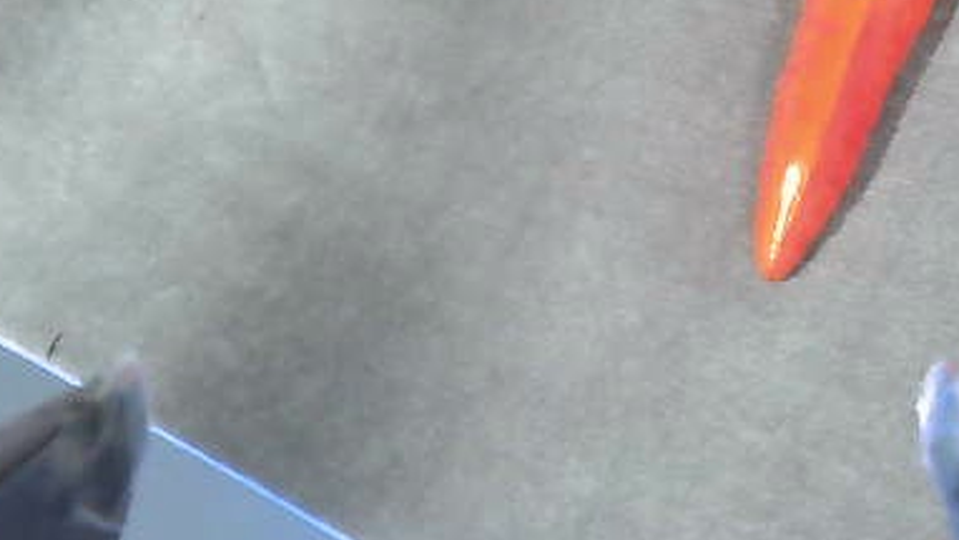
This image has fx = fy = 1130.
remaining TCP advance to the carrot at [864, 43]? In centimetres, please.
roughly 20.4 centimetres
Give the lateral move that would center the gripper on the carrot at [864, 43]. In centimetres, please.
right 9.3 centimetres
